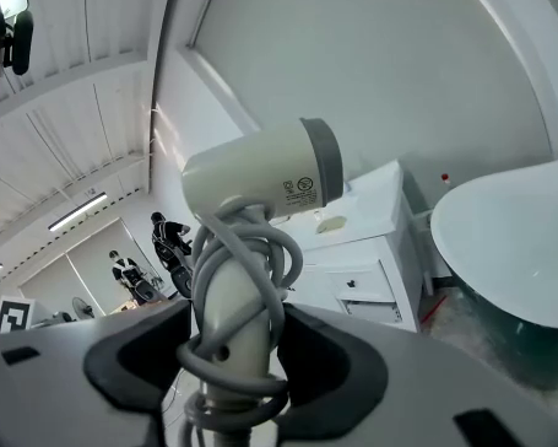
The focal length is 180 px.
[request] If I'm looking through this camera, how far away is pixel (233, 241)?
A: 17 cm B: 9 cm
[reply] B
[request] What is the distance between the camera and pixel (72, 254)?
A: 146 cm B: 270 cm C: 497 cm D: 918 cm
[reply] B
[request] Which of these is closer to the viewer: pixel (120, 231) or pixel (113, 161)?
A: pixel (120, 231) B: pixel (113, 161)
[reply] B
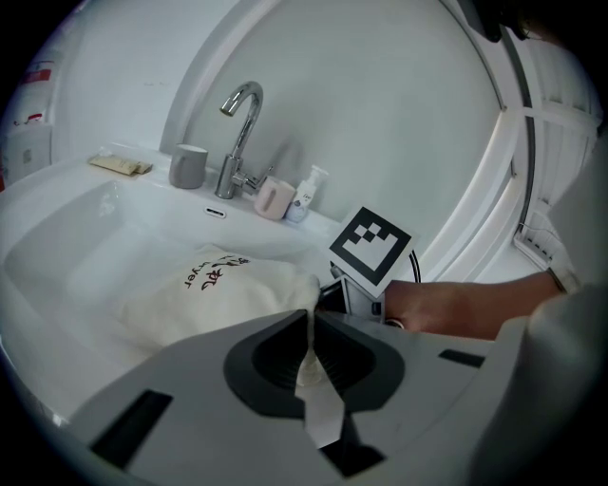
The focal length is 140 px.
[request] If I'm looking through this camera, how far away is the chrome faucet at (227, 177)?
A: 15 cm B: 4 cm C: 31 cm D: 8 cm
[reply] C
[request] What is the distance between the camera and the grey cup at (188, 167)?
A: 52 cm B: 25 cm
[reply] B
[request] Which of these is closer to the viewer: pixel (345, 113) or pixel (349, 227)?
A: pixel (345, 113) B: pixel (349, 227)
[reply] B
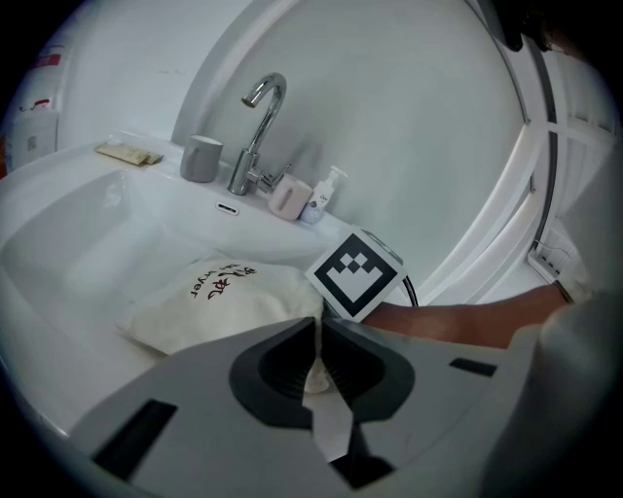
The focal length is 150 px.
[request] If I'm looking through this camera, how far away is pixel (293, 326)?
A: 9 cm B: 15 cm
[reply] A
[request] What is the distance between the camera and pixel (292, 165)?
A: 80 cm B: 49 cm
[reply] B
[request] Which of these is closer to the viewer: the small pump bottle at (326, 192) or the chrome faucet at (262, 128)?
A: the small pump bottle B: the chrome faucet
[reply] B
